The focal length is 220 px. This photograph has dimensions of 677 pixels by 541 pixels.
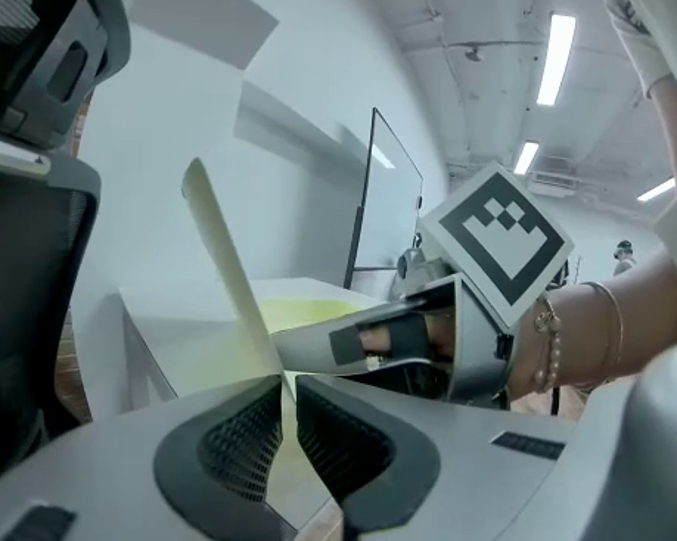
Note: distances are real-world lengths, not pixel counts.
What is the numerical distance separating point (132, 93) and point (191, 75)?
0.584ft

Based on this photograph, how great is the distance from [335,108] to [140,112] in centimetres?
94.8

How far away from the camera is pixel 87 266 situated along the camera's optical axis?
1.014ft

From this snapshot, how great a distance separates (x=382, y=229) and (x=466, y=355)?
4.451 ft

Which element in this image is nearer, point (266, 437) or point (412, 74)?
point (266, 437)

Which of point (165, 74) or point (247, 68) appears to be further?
point (247, 68)

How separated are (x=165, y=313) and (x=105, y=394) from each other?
1.348ft

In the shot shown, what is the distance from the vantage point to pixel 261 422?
0.082 metres

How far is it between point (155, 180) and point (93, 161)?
0.161m

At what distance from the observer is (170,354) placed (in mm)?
235

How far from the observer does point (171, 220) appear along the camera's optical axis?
1.559 ft

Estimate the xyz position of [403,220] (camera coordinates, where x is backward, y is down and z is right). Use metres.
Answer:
(-1.736, -0.386, 0.512)

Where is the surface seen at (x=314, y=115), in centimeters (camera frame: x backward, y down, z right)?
(-89.5, -71.0, -7.9)

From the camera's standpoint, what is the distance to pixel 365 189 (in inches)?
44.17

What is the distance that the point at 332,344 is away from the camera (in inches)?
4.74

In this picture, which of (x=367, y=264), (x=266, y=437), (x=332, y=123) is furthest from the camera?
(x=367, y=264)

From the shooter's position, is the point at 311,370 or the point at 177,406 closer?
the point at 177,406

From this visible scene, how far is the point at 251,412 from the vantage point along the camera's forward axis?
76mm

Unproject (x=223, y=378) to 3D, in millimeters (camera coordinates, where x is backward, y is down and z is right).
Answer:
(-232, 135, -135)

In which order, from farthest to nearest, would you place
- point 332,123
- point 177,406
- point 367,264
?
point 367,264, point 332,123, point 177,406

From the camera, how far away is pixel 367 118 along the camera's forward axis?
4.337ft

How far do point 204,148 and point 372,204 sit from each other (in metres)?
0.896

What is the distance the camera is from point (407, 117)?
2.015 m
